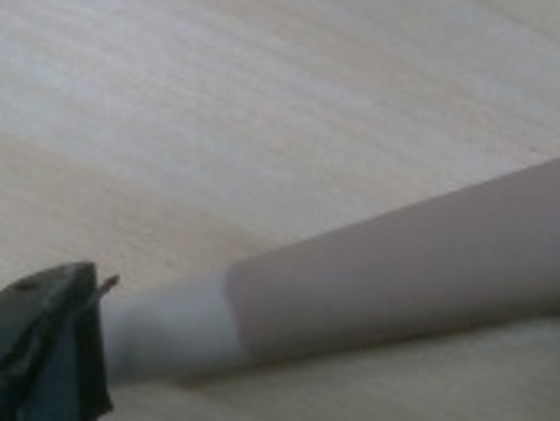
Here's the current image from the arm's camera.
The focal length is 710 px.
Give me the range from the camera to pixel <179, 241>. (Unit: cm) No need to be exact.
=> 13 centimetres
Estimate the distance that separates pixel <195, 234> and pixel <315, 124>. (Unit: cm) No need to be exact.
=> 3 centimetres
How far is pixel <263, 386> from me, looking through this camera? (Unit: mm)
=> 119 millimetres
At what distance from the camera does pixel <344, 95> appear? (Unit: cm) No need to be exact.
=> 13 centimetres
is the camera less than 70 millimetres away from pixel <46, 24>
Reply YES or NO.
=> NO
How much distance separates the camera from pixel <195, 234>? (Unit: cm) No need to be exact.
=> 13 centimetres
